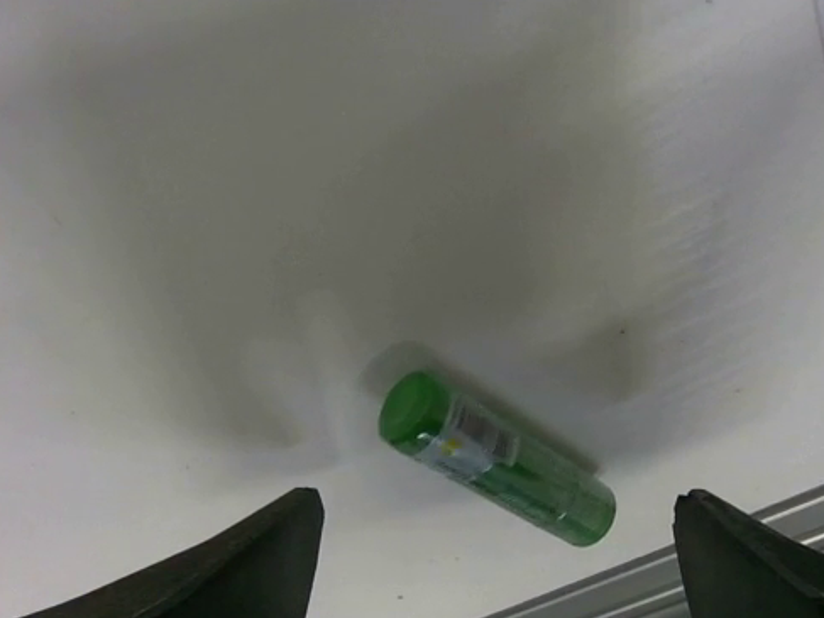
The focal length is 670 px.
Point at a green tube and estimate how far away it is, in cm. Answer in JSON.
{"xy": [430, 420], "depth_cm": 13.7}
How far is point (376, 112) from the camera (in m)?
0.104
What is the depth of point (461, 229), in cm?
12.2
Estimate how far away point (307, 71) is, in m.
0.098
